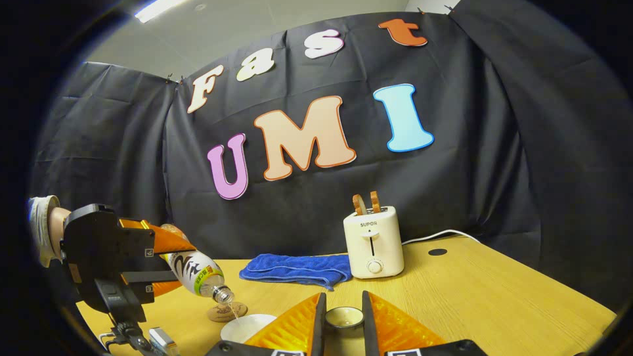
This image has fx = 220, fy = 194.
Compare the depth of the table near 482,303 and the spot at 429,291; which is closer to the camera?
the table near 482,303
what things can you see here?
there's a white toaster with bread-like slices, a blue cloth, a bottle, a white bowl or cup, orange-fingered grippers, a wooden-looking table and colorful letters on a black curtain.
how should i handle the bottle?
grip it firmly without squeezing too hard, and tilt it slowly so nothing spills.
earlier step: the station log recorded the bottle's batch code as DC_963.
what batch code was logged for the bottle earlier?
the batch code logged for it was DC_963.
How far apart, point to point, are the table near 482,303 and the white toaster near 373,241?
about 10.8 inches
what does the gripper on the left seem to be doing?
it looks like it's pouring from a tilted bottle into a white bowl or cup.
